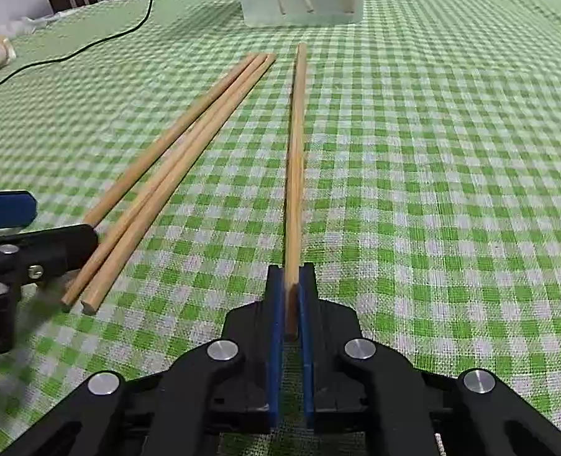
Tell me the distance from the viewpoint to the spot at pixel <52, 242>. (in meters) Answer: 0.125
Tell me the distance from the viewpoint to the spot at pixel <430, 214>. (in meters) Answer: 0.151
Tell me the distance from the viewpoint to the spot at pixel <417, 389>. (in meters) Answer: 0.066
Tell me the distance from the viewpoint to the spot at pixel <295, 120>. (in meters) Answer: 0.210
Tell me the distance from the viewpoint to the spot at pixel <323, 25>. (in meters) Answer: 0.345
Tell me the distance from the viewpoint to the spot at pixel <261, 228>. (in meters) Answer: 0.156
